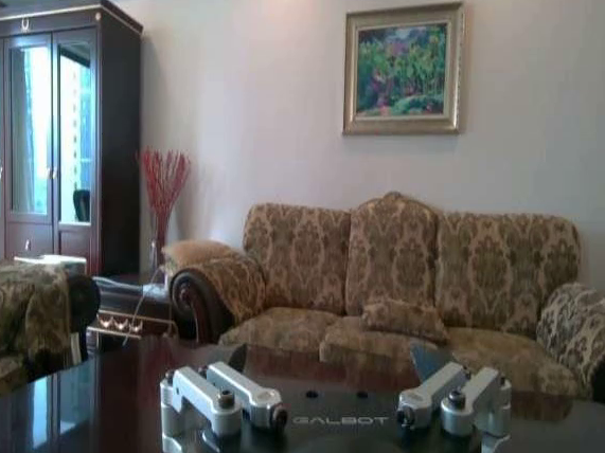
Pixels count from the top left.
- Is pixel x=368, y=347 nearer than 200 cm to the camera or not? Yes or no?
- Yes
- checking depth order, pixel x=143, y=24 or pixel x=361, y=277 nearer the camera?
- Pixel x=361, y=277
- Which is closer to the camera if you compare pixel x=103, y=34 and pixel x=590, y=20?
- Pixel x=590, y=20
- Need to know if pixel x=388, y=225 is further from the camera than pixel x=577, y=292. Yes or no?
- Yes
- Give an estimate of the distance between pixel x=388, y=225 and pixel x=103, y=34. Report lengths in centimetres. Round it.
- Around 235 cm
